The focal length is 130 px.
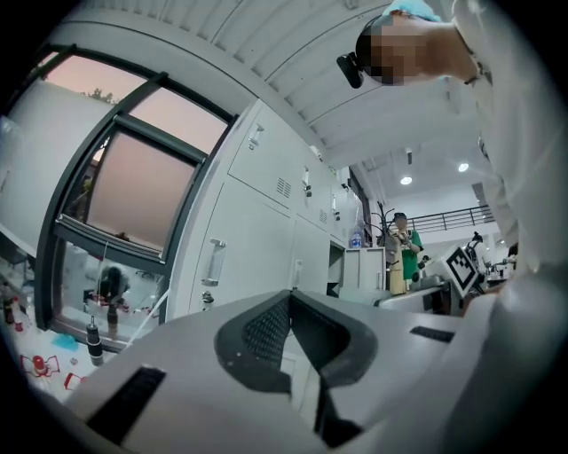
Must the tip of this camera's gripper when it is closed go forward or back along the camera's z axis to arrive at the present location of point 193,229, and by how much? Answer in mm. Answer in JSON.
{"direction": "forward", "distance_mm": 149}

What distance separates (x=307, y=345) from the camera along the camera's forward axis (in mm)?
75

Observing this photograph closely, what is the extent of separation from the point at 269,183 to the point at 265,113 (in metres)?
0.343

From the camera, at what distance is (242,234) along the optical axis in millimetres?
346

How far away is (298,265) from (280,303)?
1.333ft

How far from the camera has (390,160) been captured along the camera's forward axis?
3970 mm

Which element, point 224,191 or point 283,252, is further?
point 283,252

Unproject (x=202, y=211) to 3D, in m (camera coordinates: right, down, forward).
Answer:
(-0.190, -0.035, 0.278)

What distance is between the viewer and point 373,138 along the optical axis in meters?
1.309

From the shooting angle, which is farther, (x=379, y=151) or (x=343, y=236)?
(x=379, y=151)

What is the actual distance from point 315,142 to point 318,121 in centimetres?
27.6

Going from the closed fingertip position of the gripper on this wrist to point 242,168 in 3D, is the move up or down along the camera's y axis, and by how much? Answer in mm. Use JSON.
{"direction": "up", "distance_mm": 226}

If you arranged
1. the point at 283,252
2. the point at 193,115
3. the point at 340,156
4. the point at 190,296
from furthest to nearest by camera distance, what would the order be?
the point at 340,156, the point at 193,115, the point at 283,252, the point at 190,296

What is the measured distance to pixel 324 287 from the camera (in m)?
0.596

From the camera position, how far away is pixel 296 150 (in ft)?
1.927

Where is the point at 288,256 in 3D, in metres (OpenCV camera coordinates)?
(0.012, 0.105, 0.458)

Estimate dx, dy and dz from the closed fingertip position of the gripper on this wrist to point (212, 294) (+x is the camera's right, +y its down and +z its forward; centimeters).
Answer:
(-17.5, 10.4, 15.5)

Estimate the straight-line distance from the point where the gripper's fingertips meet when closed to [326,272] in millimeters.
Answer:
575

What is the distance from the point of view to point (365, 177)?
4.571m

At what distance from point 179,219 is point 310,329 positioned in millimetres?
972

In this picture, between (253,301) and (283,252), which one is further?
(283,252)

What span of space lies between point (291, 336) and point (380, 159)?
5.881 m

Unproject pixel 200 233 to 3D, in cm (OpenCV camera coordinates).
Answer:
(-19.0, 1.6, 26.8)

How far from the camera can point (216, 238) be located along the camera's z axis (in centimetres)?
29.5

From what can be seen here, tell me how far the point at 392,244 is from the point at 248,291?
4.618 feet

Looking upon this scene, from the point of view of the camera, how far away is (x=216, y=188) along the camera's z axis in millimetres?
307

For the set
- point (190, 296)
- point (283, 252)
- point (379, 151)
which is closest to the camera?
point (190, 296)
